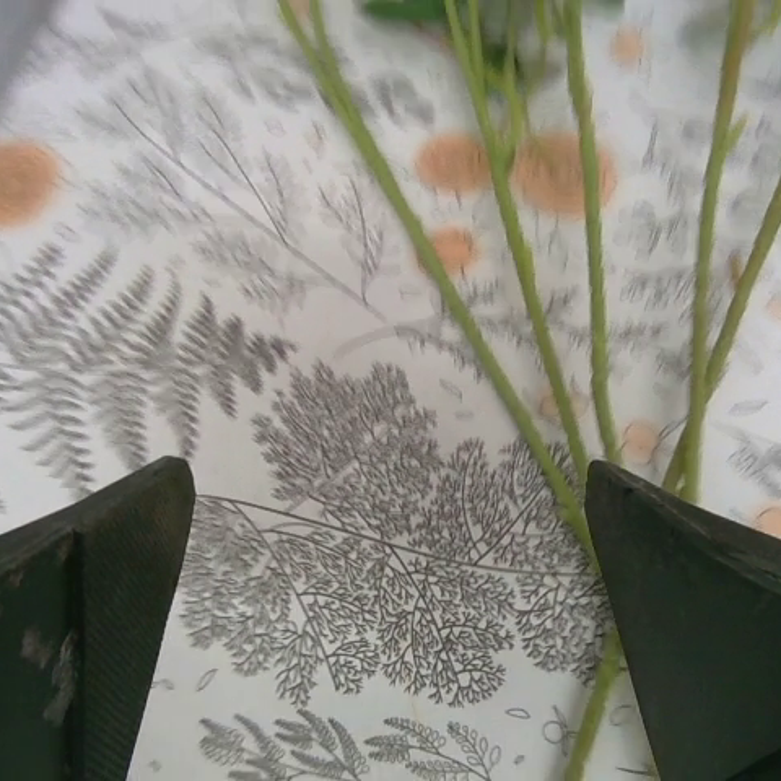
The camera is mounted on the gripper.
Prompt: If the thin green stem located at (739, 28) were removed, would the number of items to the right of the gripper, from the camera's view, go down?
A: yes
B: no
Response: A

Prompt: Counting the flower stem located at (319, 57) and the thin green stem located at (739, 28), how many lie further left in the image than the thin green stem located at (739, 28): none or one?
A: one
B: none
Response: A

